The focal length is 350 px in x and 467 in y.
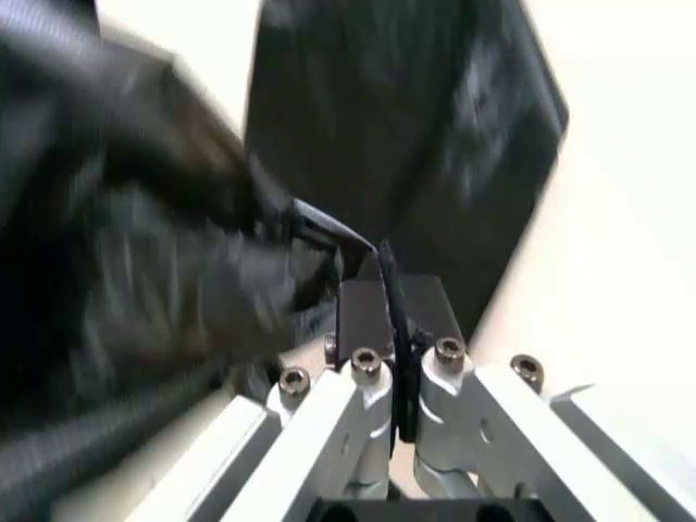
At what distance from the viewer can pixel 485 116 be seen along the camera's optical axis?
28.4 cm

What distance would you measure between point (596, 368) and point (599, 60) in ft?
0.64

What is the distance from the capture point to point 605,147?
0.883ft

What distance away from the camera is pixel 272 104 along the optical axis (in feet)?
1.29

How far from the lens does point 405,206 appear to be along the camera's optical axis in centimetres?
34.2

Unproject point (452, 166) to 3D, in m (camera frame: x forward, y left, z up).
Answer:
(0.307, -0.097, 0.063)

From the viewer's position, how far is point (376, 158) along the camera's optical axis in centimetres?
34.7

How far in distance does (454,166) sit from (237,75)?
0.32 metres

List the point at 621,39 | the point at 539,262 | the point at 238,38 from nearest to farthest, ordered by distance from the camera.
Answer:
the point at 621,39 < the point at 539,262 < the point at 238,38

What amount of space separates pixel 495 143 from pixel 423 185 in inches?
2.67

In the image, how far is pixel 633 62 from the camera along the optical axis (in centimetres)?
24.8

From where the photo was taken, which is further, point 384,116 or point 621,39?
point 384,116

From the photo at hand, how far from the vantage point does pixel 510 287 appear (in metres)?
0.34

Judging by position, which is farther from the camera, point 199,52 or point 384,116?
point 199,52

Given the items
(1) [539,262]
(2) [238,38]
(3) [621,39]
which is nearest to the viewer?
(3) [621,39]

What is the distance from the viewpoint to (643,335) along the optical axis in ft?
0.94

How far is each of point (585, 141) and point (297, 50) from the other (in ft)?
0.89

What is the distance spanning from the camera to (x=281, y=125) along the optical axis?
0.40 meters

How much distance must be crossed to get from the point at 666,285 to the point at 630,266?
0.03 meters

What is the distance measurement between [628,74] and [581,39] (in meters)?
0.04

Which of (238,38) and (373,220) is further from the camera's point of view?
(238,38)

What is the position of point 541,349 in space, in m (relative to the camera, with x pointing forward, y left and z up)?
(0.336, -0.192, -0.062)

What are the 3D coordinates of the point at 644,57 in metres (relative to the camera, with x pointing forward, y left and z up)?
(0.244, -0.213, 0.109)
